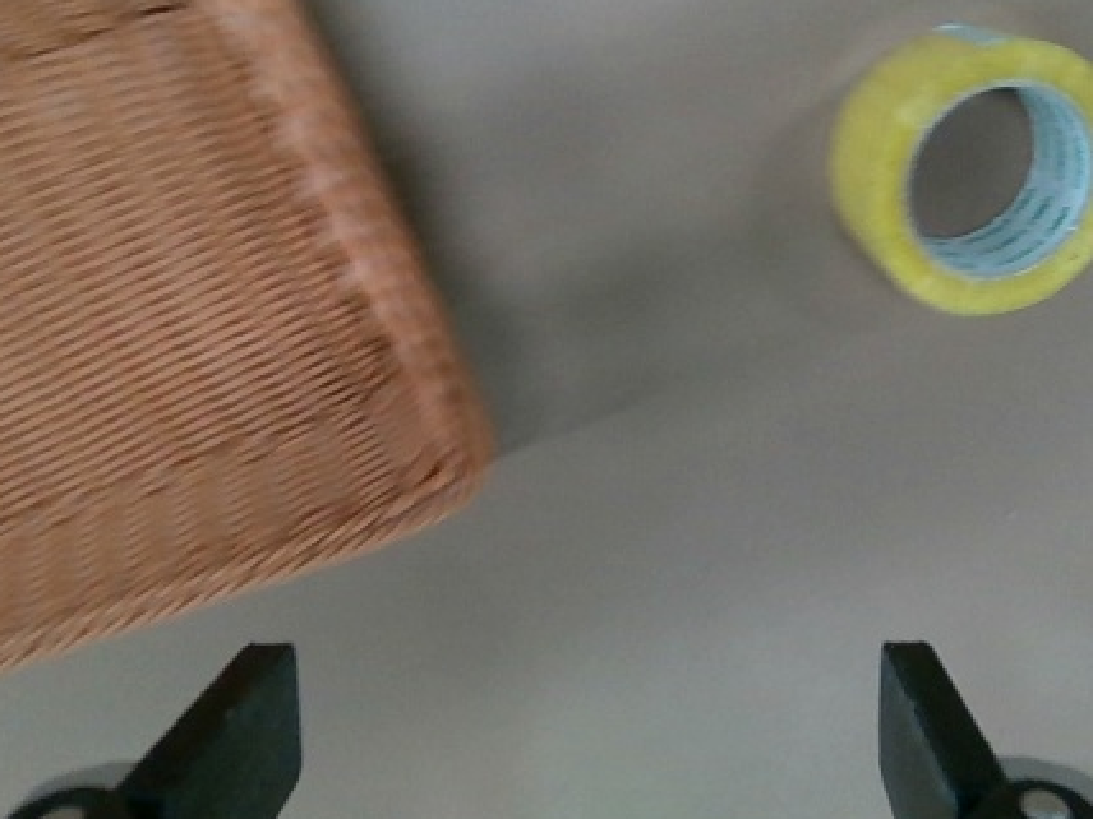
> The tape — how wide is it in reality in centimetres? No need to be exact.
about 11 cm
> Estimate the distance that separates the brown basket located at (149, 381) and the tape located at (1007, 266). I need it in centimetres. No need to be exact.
about 35 cm
